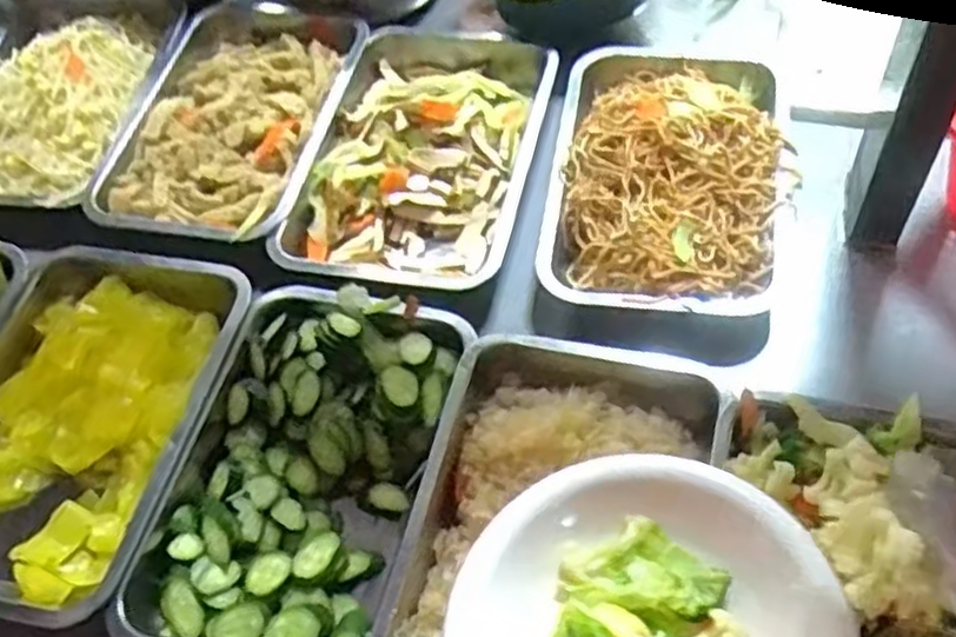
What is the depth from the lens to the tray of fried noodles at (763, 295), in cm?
71.6
